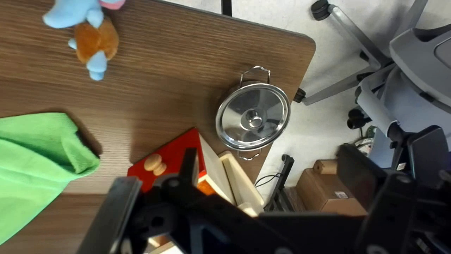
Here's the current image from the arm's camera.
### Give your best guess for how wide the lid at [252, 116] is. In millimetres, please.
A grasp on the lid at [252, 116] requires a jaw opening of about 105 millimetres.

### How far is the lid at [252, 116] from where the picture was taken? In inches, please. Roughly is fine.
The camera is separated from the lid at [252, 116] by 14 inches.

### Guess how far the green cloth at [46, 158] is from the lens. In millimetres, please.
The distance from the camera to the green cloth at [46, 158] is 339 millimetres.

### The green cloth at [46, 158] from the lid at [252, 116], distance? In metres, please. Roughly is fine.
The estimated distance from the lid at [252, 116] to the green cloth at [46, 158] is 0.28 metres.

